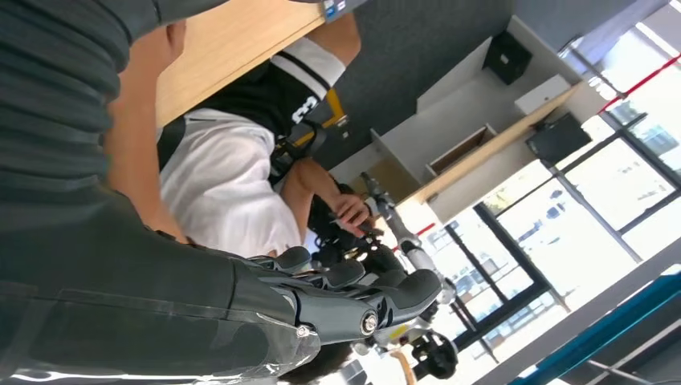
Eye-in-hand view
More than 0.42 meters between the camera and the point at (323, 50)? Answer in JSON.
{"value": true}
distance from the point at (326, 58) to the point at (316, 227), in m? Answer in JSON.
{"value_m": 1.13}
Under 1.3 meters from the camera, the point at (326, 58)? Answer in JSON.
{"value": true}
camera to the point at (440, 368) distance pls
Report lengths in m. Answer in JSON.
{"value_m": 1.62}
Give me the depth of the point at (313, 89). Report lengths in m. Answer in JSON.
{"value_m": 0.93}
